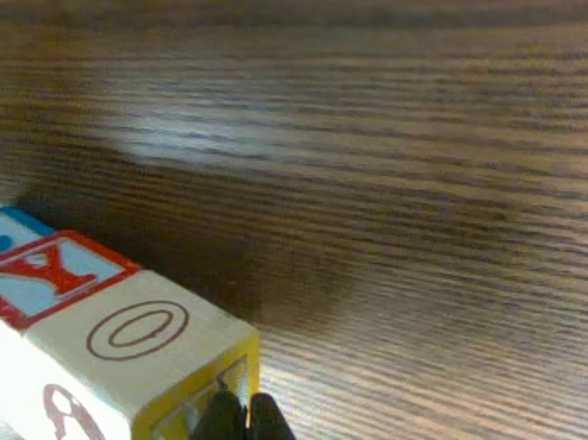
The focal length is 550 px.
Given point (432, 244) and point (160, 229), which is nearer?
point (432, 244)

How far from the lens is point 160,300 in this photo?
4.28 inches

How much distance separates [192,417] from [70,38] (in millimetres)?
81

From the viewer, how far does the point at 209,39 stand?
97 millimetres

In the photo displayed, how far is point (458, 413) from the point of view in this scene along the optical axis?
3.99 inches

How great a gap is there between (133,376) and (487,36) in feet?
0.24

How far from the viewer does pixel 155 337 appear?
0.10 metres

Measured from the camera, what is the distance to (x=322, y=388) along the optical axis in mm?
115

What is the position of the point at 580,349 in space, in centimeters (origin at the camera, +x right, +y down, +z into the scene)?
(4.3, 2.0, 8.7)

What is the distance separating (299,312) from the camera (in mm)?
110

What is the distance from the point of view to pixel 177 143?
10.9 centimetres

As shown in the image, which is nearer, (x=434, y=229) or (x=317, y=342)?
(x=434, y=229)

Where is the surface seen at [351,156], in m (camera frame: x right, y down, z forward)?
(0.009, -0.011, 0.093)

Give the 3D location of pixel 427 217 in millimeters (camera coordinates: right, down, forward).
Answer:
(21, 0, 90)

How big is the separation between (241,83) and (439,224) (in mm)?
41

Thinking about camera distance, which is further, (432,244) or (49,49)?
(49,49)

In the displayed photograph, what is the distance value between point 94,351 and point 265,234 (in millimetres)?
38

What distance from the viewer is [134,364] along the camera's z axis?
0.09 metres

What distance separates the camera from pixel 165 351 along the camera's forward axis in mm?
95
